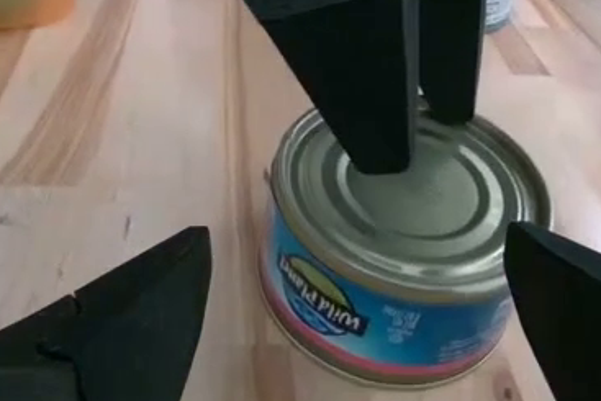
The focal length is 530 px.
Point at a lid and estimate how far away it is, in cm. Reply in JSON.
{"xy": [405, 229], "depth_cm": 13.6}
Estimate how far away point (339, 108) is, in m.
0.102
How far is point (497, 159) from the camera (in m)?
0.159
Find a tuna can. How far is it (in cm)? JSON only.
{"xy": [385, 292], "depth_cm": 12.3}
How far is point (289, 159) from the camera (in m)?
0.149
